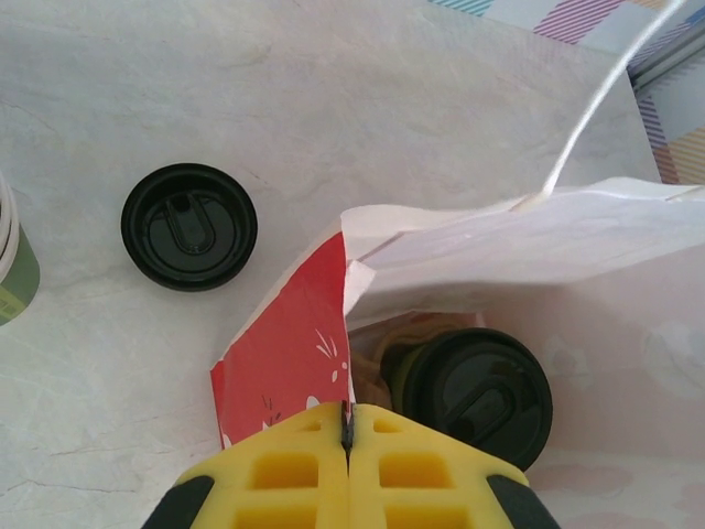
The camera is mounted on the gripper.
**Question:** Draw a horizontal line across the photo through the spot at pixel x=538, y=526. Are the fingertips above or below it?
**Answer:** Above

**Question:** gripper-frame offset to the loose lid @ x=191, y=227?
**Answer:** 11.3 cm left, 4.1 cm down, 22.8 cm forward

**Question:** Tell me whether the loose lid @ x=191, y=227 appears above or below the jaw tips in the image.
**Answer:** Above

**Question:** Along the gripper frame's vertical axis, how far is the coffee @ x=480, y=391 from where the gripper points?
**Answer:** 10.3 cm down

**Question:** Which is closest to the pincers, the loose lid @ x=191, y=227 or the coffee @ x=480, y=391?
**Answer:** The coffee

